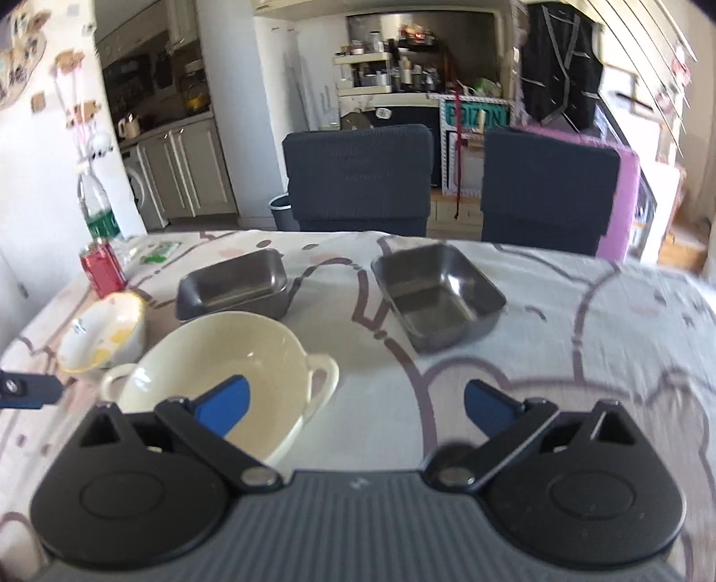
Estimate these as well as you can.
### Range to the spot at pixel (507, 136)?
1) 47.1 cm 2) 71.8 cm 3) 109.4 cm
2

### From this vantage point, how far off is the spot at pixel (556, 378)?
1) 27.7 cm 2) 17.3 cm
1

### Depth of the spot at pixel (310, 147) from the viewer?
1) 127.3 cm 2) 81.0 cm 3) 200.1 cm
2

